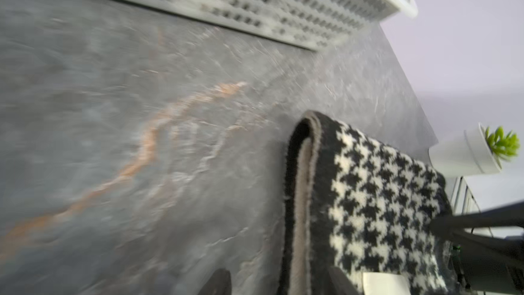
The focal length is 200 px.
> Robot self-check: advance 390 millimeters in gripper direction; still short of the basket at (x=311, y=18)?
No
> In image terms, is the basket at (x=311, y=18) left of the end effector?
No
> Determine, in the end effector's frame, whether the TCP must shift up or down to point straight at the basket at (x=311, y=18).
Up
